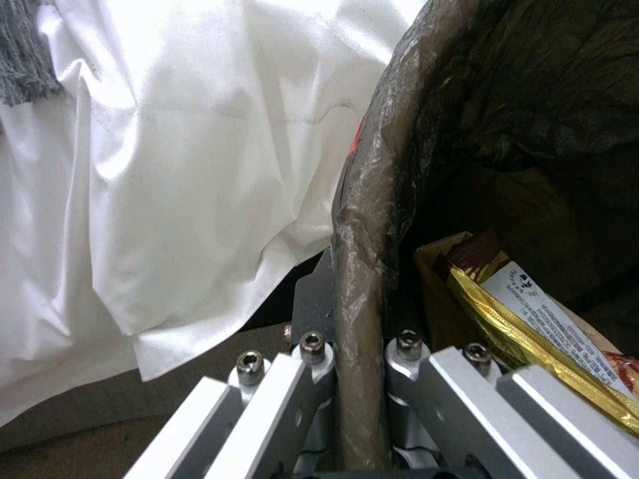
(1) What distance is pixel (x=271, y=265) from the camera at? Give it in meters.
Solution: 0.238m
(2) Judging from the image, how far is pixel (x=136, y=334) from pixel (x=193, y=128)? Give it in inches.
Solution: 4.3in
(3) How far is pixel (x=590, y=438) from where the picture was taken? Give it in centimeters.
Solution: 6.7cm
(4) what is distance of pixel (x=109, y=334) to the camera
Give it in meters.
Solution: 0.273m
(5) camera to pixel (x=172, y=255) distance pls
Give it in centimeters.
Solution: 21.0cm
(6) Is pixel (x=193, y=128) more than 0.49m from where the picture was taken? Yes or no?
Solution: No
